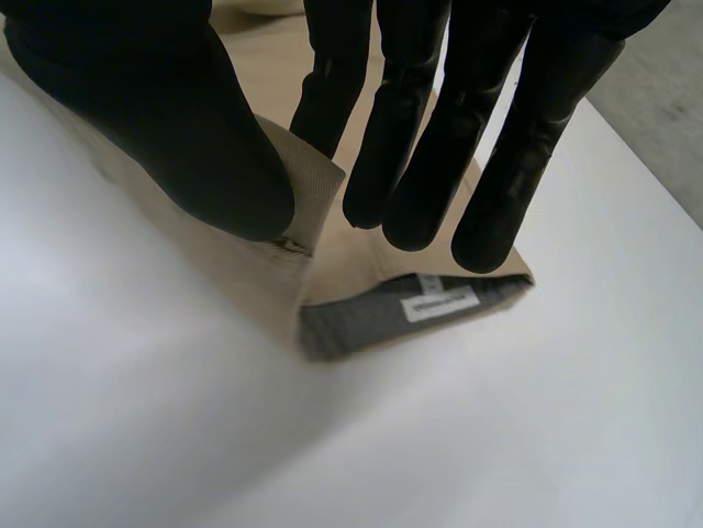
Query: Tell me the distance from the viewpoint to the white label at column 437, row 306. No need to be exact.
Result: The depth is 0.31 metres.
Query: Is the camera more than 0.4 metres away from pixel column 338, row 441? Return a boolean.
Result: False
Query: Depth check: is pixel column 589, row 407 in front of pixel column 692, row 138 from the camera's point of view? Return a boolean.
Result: True
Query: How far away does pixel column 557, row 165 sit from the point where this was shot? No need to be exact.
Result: 0.52 metres.
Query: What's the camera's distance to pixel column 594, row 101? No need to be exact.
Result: 0.68 metres, roughly.
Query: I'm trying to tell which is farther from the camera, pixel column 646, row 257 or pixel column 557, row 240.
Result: Pixel column 646, row 257 sits farther back.
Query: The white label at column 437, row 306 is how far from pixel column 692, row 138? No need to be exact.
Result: Roughly 0.56 metres in a straight line.
